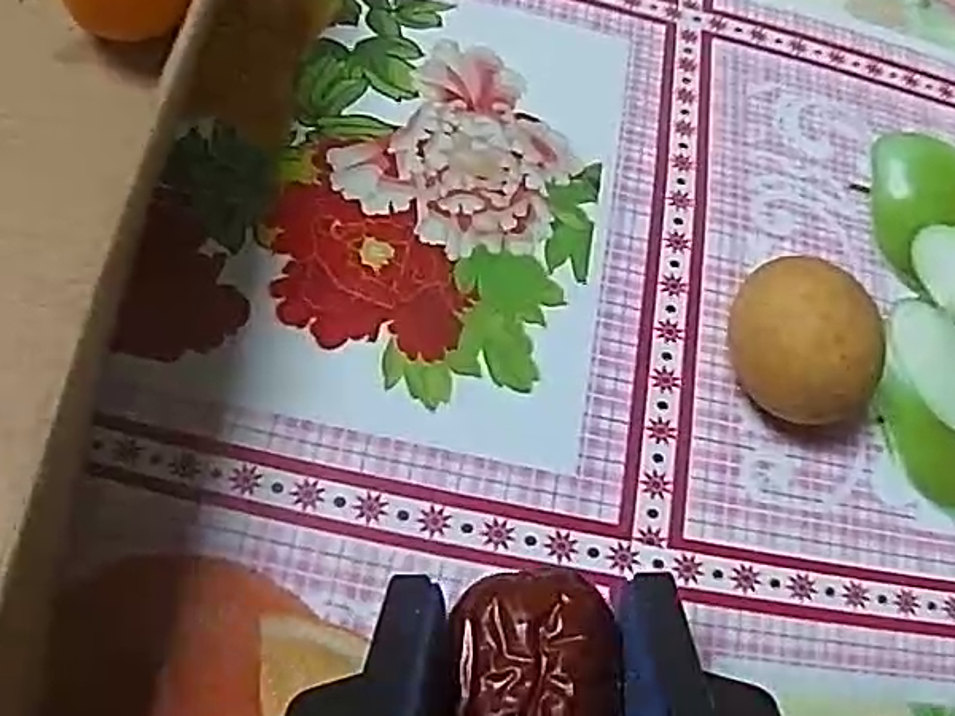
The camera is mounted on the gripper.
- Tap the wrinkled red date on its left side, camera view. Does the wrinkled red date end up farther or closer, relative to the tan round fruit near (804, 344)?
- closer
- Rotate the picture 90 degrees clockwise. Does the wrinkled red date end up below or above the tan round fruit near (804, 344)?
- above
- If you counted objects on each side of the photo's vertical midline, which side's count, right or left, would leave out the cardboard tray near (132, 198)?
- right
- Starting a slow downward pan at the top of the picture, which would a viewer see before the other: the tan round fruit near (804, 344) or the wrinkled red date?
- the tan round fruit
